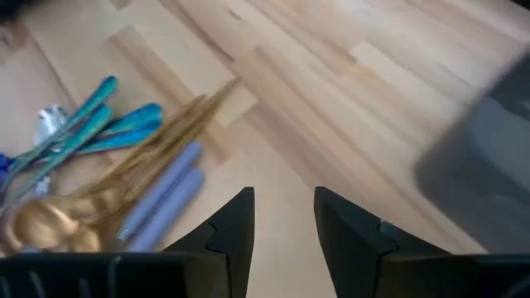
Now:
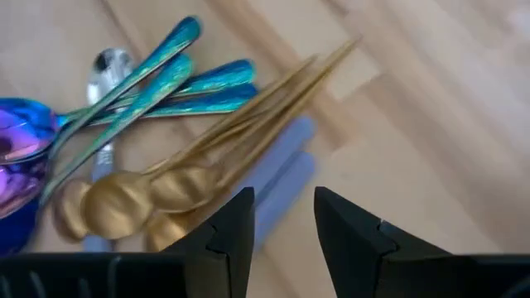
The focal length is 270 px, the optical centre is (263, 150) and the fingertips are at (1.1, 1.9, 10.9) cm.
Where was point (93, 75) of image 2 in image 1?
[37, 126]
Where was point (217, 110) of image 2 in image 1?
[132, 143]
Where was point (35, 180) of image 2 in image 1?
out of view
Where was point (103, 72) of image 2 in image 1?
[45, 123]
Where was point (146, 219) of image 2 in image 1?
[69, 231]
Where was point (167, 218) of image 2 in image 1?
[86, 229]
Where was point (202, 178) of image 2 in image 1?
[114, 195]
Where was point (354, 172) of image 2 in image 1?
[235, 180]
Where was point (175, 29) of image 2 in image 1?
[99, 86]
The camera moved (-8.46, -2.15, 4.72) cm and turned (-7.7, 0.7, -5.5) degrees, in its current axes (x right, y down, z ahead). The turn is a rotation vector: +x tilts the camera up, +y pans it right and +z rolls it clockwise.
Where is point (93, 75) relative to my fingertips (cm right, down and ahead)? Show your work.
In image 1: (37, 126)
Lens distortion: small
Corrected for the turn = (37, 126) rotated by (7.7, -0.7, 5.5) degrees = (30, 66)
Disparity in x = 30 - 93 = -63 px
Pixels from centre = 30 - 263 = -233 px
Depth = (focal length · move right - pixels from centre · move ahead) / disparity = (270 · (-8.46) - (-233) · 4.72) / (-63) = (-2284.2 - (-1099.76)) / (-63) = -1184.44 / (-63) = 18.8 cm
Right of the camera ≈ -12.0 cm
Down from the camera ≈ -5.3 cm
From the fingertips = (right, down, depth) - fingertips = (-12.0, -5.3, 18.8) - (1.1, 1.9, 10.9) = (-13.1, -7.2, 7.9) cm
If I closed now, would that point be between the fingertips? no
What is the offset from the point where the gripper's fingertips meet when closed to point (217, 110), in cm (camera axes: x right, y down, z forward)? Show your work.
In image 1: (132, 143)
Lens distortion: small
Corrected for the turn = (132, 143) rotated by (7.7, -0.7, 5.5) degrees = (129, 93)
Disparity in x = 129 - 217 = -88 px
Pixels from centre = 129 - 263 = -134 px
Depth = (focal length · move right - pixels from centre · move ahead) / disparity = (270 · (-8.46) - (-134) · 4.72) / (-88) = (-2284.2 - (-632.48)) / (-88) = -1651.72 / (-88) = 18.8 cm
Right of the camera = (x - centre x) · depth / focal length = (217 - 263) · 18.8 / 270 = -3.2 cm
Down from the camera = (y - centre y) · depth / focal length = (110 - 150) · 18.8 / 270 = -2.8 cm
From the fingertips = (right, down, depth) - fingertips = (-3.2, -2.8, 18.8) - (1.1, 1.9, 10.9) = (-4.3, -4.7, 7.9) cm
If I closed now, would that point be between the fingertips? no
